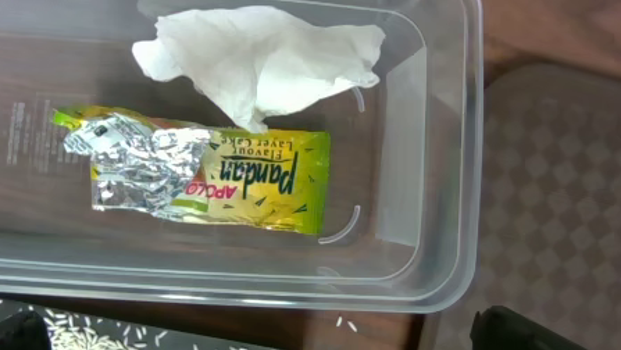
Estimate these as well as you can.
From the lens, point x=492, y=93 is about 28 centimetres away.
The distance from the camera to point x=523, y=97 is 28 centimetres.
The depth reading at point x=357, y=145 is 27 centimetres.
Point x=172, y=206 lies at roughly 23 centimetres from the camera.
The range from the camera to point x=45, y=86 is 24 centimetres.
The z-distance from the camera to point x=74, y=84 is 25 centimetres.
